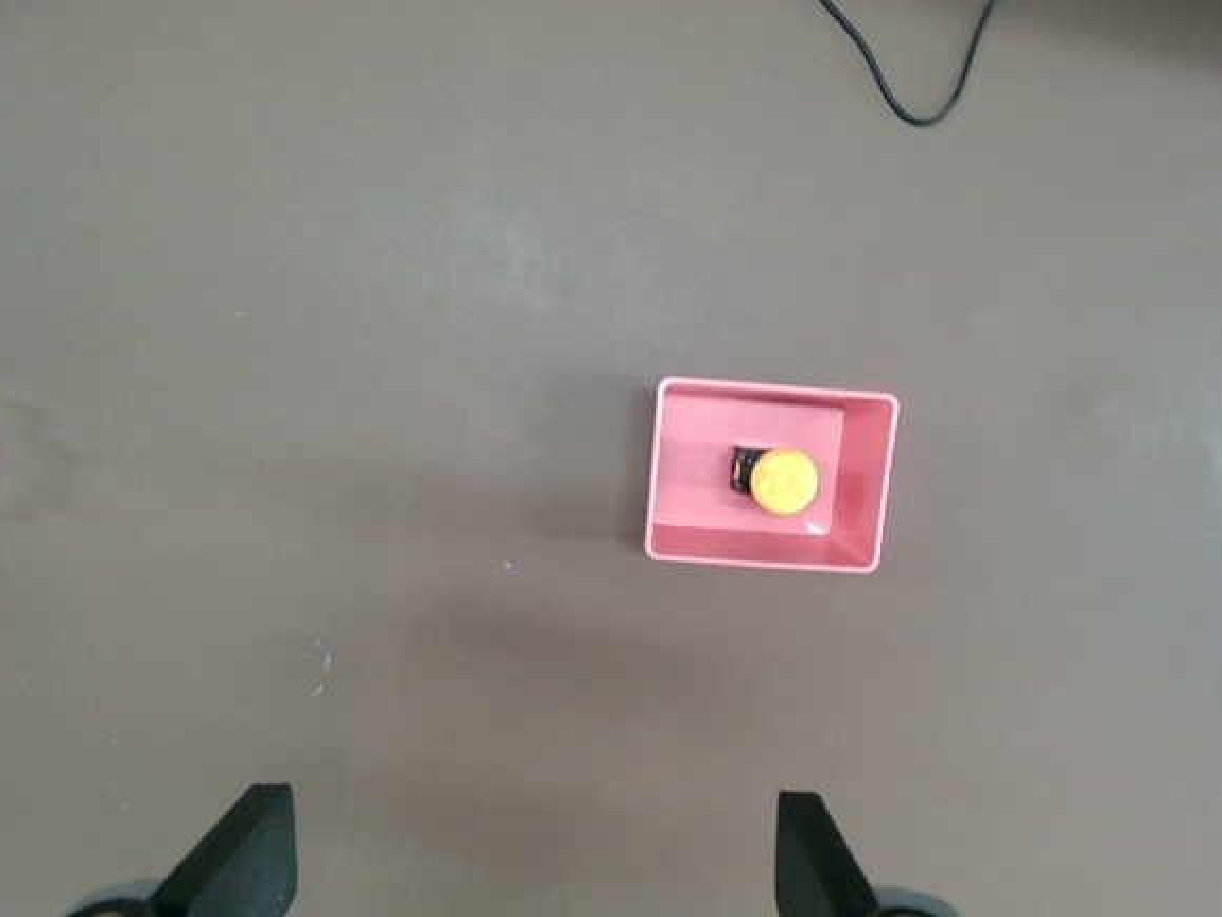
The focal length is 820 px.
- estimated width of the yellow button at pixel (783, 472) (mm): 37
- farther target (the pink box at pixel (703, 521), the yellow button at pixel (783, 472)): pink box
